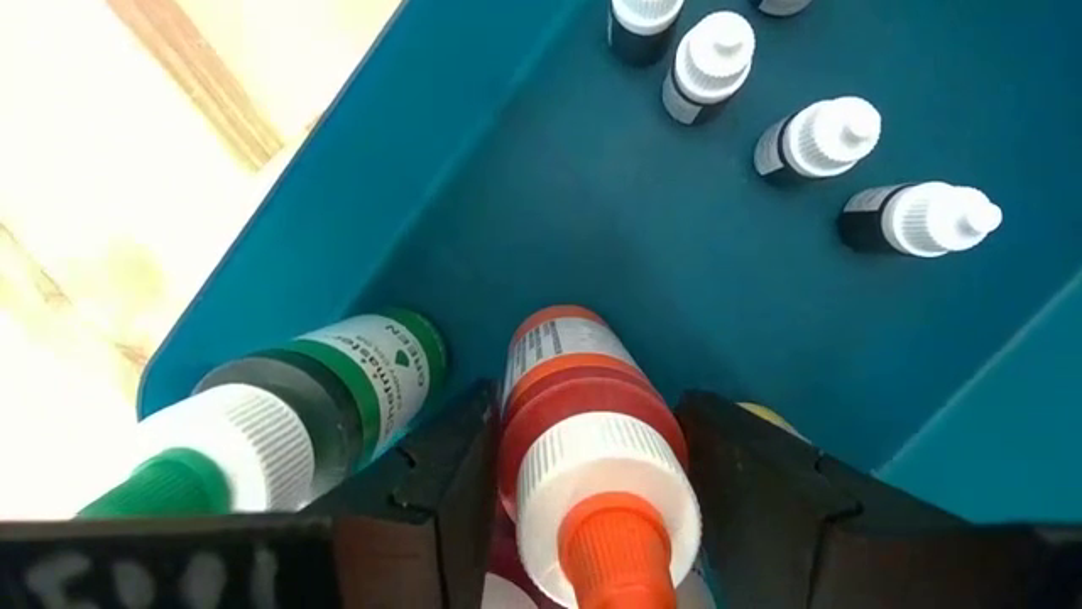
Input: Find the true width of the white-capped bottle near (817,142).
Output: 0.017 m.
Input: Find the depth of the small bottle near (712,61).
Output: 0.123 m.
